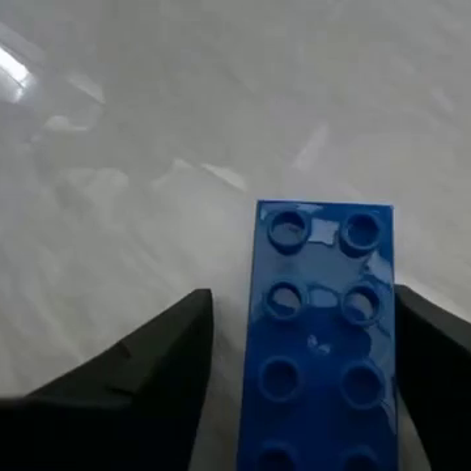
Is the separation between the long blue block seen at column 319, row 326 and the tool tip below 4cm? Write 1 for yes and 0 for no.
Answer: 1
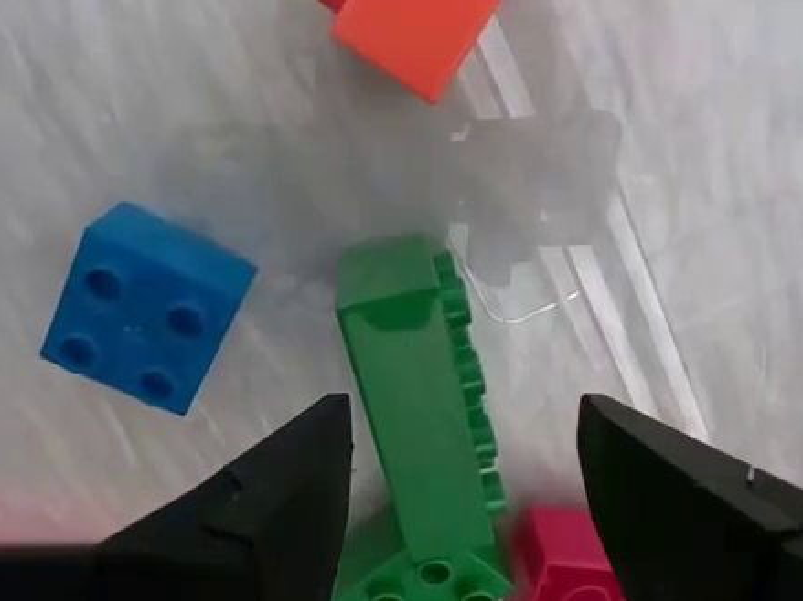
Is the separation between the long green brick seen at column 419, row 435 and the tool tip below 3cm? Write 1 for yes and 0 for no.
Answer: 1
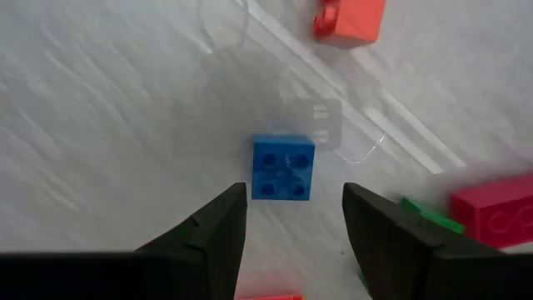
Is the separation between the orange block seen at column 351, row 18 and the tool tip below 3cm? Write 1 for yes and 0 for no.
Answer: 0
